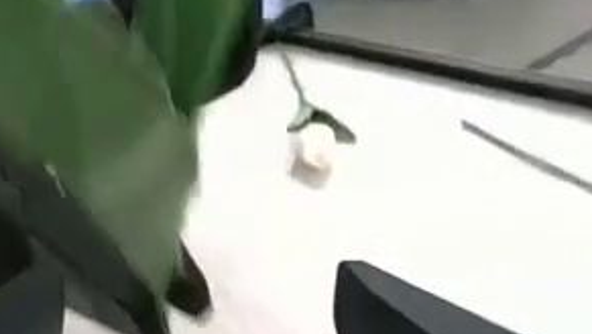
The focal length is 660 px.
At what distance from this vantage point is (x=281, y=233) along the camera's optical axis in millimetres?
535

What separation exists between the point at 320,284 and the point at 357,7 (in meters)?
3.288

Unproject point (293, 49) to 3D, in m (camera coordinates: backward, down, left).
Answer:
(-0.872, -0.150, 0.006)

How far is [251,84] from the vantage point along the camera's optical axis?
79.9 centimetres

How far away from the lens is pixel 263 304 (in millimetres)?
464

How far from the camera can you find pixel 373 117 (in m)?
0.686

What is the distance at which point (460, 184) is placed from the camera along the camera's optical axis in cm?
56.8

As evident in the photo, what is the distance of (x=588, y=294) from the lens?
1.463ft

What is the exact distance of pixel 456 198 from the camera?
55.2 centimetres

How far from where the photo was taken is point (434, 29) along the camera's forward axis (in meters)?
3.191

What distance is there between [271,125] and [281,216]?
0.170 meters

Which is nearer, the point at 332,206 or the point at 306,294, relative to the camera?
the point at 306,294

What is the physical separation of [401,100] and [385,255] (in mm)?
252

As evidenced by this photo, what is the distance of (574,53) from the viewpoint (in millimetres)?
2792

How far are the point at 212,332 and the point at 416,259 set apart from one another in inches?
6.04

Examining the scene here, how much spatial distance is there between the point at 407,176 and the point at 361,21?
2.941m

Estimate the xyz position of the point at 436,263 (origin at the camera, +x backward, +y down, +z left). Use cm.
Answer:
(-48.5, 6.7, -9.4)

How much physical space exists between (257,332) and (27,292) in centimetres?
36.3

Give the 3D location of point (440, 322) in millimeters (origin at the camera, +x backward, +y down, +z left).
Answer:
(-87, 19, -17)
